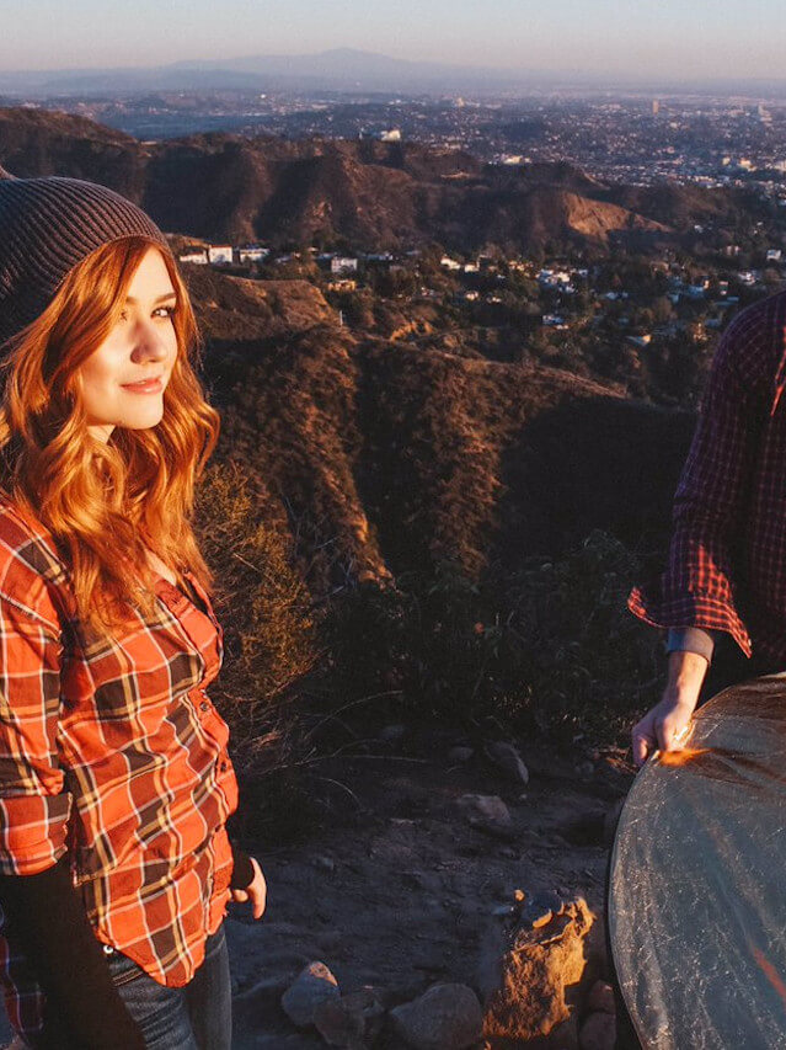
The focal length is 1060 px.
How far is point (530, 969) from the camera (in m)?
2.555
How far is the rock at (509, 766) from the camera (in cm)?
486.3
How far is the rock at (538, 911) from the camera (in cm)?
274.4
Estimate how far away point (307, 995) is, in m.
2.711
